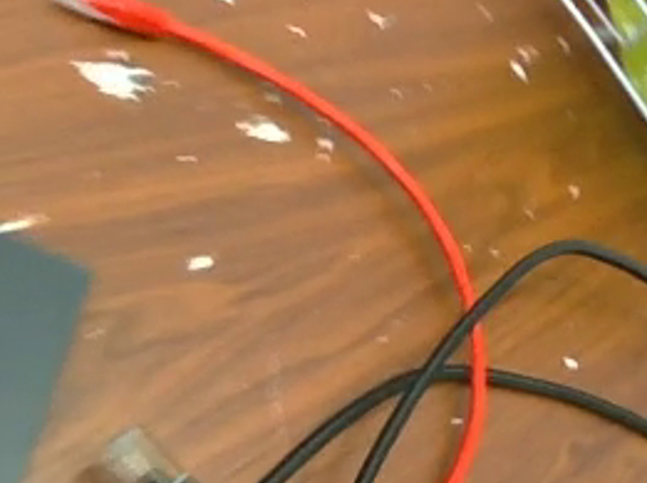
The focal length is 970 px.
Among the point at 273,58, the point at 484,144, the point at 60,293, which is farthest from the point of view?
the point at 484,144

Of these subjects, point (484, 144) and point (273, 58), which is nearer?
point (273, 58)

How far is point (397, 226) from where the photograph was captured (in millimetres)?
424

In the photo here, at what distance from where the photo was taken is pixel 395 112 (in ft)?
1.520

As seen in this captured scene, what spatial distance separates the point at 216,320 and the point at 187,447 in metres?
0.052

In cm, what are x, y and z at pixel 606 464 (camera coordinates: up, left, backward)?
(-9.8, -12.5, -41.4)

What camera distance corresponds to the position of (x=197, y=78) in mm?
409

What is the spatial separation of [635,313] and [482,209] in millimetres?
99

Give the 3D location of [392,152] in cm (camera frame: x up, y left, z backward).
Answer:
(3.9, -3.2, -44.9)

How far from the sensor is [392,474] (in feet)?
1.160

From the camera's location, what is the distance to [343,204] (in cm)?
41.4

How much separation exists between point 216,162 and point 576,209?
8.03 inches

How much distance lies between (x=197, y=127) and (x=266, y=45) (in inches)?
2.66

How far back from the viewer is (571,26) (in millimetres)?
591

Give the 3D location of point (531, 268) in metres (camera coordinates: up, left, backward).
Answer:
(-0.013, -0.093, -0.433)

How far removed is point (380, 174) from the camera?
1.432 feet

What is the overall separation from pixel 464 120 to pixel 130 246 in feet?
0.680

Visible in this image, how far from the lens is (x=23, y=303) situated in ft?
0.940

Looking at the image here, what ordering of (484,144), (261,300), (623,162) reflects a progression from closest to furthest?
(261,300)
(484,144)
(623,162)

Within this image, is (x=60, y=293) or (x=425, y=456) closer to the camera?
(x=60, y=293)

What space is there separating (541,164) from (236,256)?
20.2cm

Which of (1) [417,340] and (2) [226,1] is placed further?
(2) [226,1]

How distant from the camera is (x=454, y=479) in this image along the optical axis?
355 millimetres
